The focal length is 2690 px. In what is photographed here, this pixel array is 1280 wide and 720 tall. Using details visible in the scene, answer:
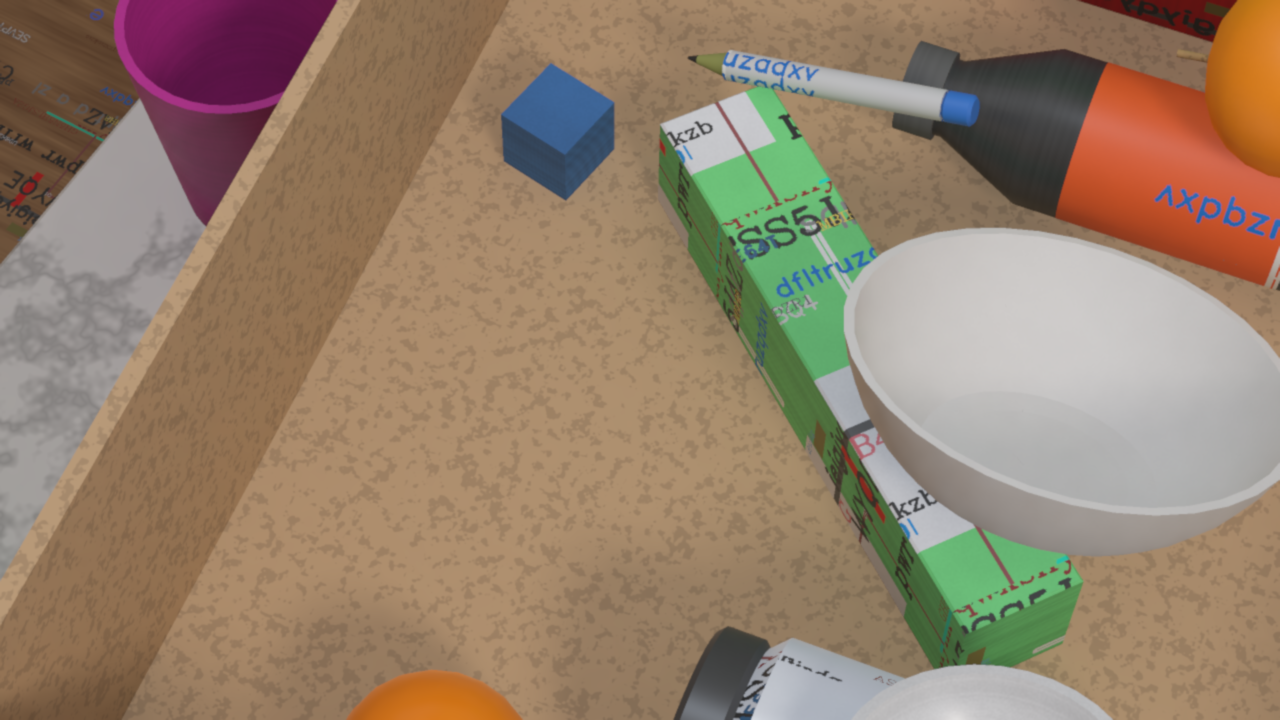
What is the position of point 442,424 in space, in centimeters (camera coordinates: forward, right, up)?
(84.3, -6.2, -2.0)

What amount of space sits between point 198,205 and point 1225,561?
34.4cm

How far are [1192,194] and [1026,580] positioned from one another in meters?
0.148

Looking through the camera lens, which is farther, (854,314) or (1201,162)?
(1201,162)

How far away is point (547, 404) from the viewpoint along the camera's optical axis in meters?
0.847

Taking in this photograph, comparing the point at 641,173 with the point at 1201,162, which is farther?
the point at 641,173

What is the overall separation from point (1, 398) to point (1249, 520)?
392 millimetres

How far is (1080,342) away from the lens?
80.7cm

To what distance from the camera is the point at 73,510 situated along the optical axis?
0.699 m

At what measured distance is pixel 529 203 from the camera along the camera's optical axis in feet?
2.909

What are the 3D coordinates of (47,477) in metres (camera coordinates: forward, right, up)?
(0.835, -0.184, -0.037)

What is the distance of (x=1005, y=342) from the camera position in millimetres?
805

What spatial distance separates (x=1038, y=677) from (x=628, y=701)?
0.145 meters

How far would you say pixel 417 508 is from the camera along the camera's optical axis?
828mm

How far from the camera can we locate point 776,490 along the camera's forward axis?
0.832 metres

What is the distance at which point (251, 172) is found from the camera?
0.750 metres

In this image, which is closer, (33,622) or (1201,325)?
(33,622)
